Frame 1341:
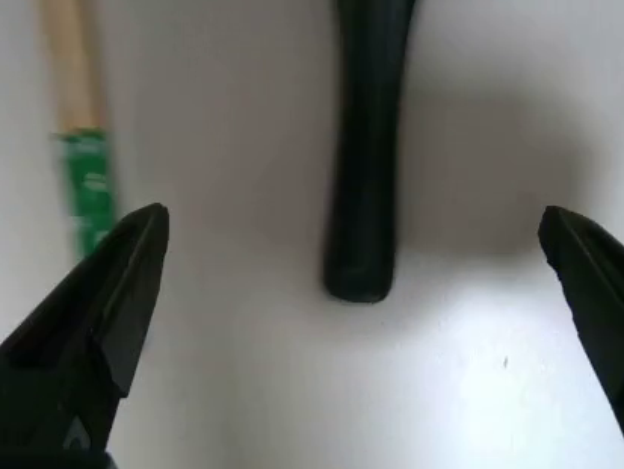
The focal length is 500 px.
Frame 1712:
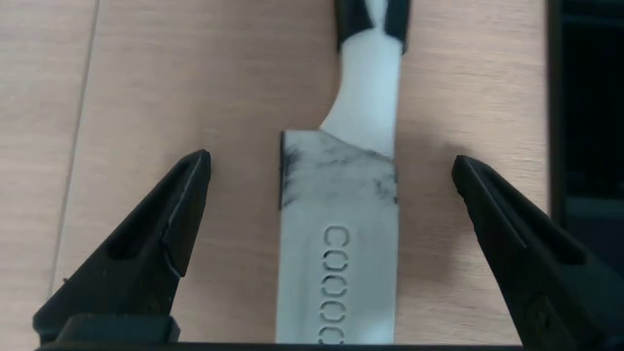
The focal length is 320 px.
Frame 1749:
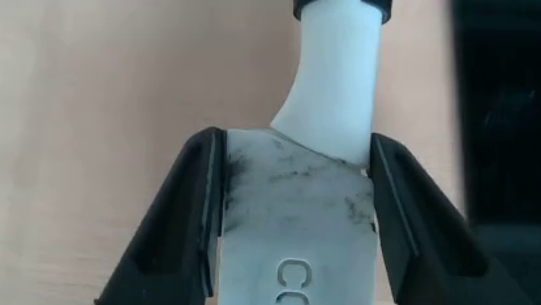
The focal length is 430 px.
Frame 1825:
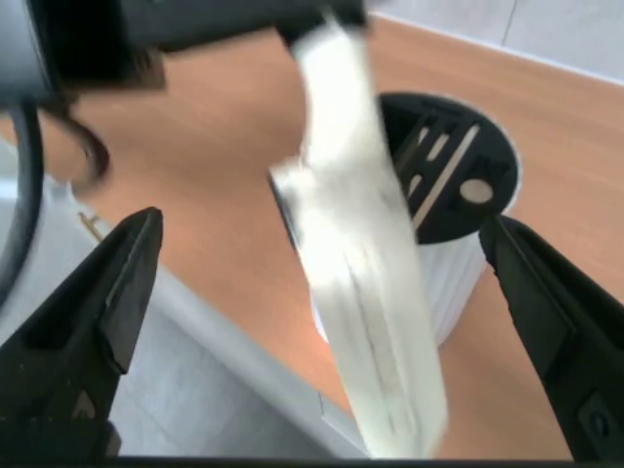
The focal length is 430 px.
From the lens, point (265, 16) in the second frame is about 15 cm away.
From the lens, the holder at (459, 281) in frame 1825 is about 29 cm away.
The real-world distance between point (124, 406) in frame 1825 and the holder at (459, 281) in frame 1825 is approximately 126 cm.
